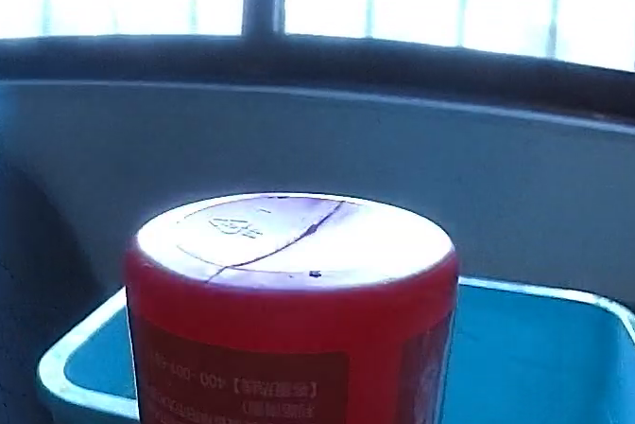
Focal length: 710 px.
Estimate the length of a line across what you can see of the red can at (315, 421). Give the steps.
Real size ≈ 4.3 cm
Edges: (141, 421), (437, 421)
Apparent size = 437 − 141 = 296 px
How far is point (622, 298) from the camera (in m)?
0.931
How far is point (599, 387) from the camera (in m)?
0.449
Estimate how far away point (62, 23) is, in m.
1.146
